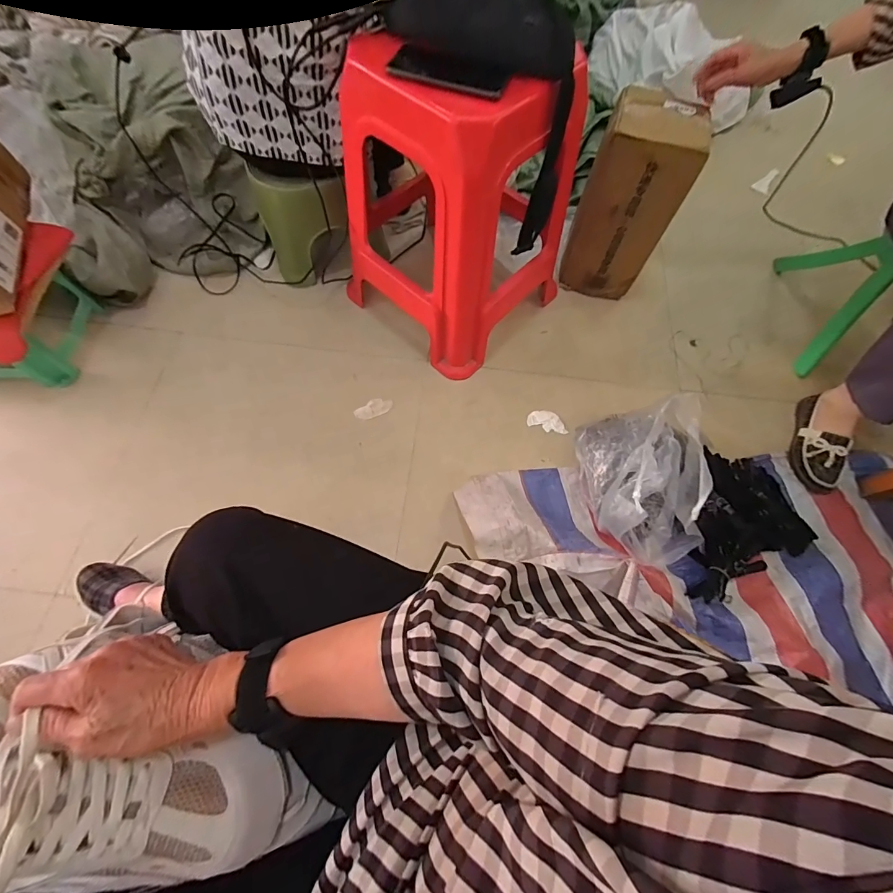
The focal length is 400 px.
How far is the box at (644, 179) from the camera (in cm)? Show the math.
Edge pixels: (668, 93), (591, 297)
True size ≈ 48.2 cm
Size in the image = sqrt((668 - 591)^2 + (297 - 93)^2) = 218 px
Depth = focal length * true size / size in the image = 400 * 48.2 / 218 = 88.4 cm
